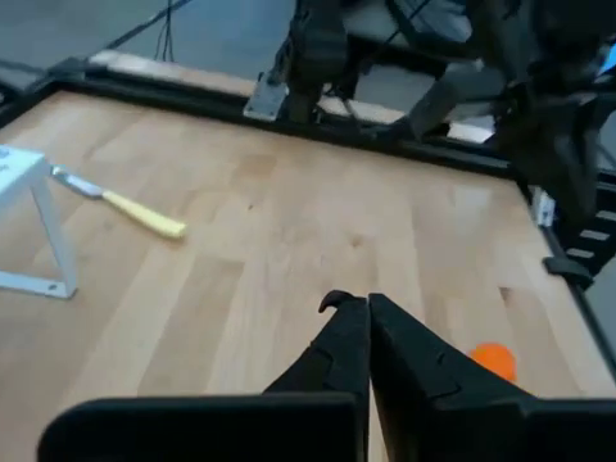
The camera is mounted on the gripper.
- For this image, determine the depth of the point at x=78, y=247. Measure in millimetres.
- 410 millimetres
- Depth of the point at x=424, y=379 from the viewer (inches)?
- 2.5 inches
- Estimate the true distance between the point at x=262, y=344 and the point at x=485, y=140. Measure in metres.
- 0.532 metres
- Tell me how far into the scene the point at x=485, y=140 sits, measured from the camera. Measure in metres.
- 0.684 metres
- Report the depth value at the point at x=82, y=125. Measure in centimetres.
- 57.5 centimetres
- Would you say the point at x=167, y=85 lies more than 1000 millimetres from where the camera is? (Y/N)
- N
